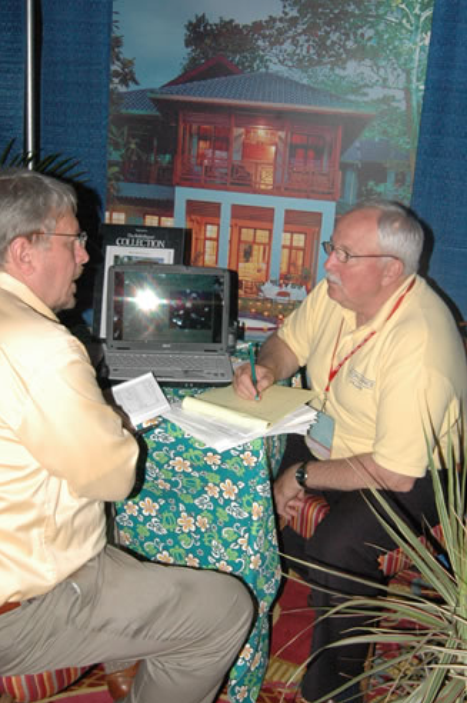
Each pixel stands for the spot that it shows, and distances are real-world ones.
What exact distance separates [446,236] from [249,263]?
0.88 metres

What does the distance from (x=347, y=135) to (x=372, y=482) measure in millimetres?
1722

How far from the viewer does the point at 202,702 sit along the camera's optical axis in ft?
5.57

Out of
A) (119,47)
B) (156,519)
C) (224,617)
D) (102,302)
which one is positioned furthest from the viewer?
(119,47)

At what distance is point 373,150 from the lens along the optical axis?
118 inches

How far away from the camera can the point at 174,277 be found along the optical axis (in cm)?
232

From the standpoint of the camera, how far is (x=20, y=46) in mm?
3153

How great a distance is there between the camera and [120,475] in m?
1.45

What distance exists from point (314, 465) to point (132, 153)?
1828mm

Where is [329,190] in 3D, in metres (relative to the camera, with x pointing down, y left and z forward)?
(-0.70, -0.42, 3.07)

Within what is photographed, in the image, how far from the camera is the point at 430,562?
1.22 meters

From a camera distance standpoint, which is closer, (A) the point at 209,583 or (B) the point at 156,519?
(A) the point at 209,583

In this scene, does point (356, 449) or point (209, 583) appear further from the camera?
point (356, 449)

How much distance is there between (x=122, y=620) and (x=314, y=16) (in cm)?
247

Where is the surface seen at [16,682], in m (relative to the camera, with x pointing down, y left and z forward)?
(0.66, 0.43, 1.46)

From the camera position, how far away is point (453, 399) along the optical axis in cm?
185

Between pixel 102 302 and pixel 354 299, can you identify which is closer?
pixel 354 299

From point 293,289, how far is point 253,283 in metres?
0.18

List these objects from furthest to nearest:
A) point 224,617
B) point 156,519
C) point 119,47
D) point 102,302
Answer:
point 119,47 → point 102,302 → point 156,519 → point 224,617

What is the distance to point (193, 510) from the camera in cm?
184

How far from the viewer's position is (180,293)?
2.32 metres

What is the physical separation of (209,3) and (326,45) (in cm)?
54

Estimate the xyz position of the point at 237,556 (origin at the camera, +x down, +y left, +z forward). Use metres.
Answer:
(0.52, -0.01, 1.83)
